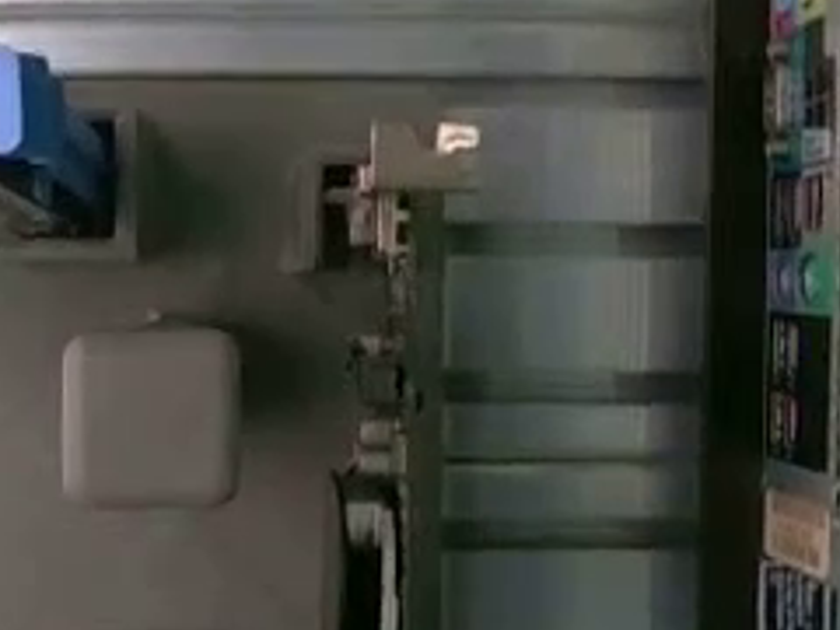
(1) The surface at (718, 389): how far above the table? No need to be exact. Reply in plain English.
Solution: It's 16 mm up.
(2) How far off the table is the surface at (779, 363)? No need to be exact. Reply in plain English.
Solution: It's 26 mm up.
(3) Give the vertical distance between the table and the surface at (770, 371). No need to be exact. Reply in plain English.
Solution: It's 21 mm up.
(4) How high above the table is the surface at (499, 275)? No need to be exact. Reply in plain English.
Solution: Its height is 0 mm.
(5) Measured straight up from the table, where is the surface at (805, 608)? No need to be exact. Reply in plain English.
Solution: It's 16 mm up.
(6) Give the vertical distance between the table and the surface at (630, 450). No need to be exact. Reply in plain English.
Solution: Its height is 0 mm.
